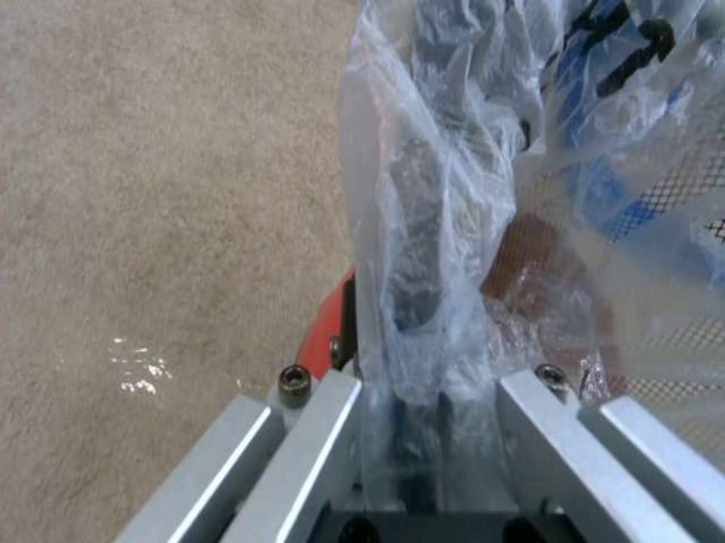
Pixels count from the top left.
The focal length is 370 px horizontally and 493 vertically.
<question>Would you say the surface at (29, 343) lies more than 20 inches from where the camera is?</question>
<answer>No</answer>
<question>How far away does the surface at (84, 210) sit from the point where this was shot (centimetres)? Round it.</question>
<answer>Its depth is about 38 centimetres.</answer>
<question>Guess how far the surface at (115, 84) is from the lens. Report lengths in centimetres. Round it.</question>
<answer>Approximately 45 centimetres.</answer>
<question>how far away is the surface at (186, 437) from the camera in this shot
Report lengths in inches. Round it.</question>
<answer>The surface at (186, 437) sits about 13 inches away.</answer>
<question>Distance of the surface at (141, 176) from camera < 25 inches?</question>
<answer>Yes</answer>
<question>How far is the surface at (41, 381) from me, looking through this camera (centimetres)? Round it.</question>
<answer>That's 31 centimetres.</answer>
